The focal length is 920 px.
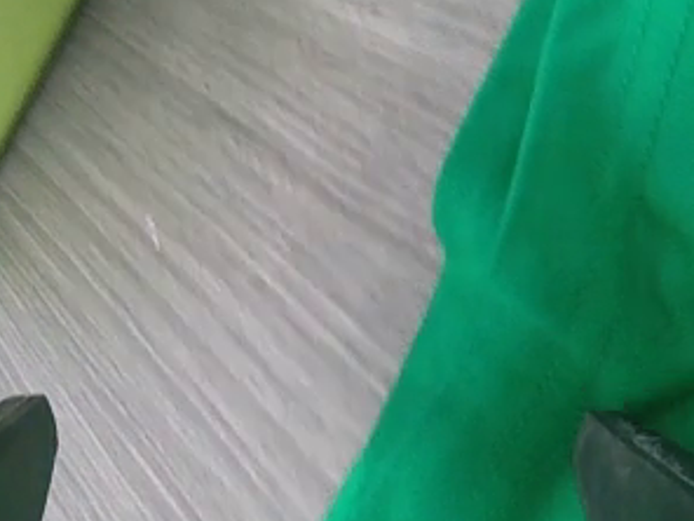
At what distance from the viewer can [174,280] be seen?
0.791ft

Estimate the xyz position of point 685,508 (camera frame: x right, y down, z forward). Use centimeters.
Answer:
(3.9, 2.8, 10.4)

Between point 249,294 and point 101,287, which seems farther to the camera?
point 101,287

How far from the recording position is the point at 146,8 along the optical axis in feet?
0.857

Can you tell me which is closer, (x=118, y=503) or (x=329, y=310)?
(x=329, y=310)

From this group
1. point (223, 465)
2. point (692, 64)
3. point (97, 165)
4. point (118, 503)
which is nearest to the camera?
point (692, 64)

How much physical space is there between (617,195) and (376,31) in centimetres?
7.9

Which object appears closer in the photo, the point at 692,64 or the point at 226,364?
the point at 692,64

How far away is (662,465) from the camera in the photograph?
113 mm

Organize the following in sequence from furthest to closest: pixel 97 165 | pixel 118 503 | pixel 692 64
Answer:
pixel 97 165, pixel 118 503, pixel 692 64

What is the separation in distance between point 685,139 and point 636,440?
1.67 inches

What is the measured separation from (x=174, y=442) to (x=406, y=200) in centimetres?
9.6

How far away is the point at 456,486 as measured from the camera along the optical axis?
146 mm

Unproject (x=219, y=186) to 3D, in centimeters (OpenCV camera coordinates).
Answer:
(-3.2, -1.8, 23.0)

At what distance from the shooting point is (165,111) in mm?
250

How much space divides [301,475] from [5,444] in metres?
0.086

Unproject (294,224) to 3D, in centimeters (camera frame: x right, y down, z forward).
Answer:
(-1.2, -0.8, 20.9)

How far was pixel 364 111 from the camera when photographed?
196 millimetres

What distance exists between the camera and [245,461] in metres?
0.214

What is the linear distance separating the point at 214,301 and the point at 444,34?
88 mm

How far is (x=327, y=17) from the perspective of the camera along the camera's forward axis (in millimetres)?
207

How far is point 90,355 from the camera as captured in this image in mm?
269

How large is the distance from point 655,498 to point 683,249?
1.45 inches
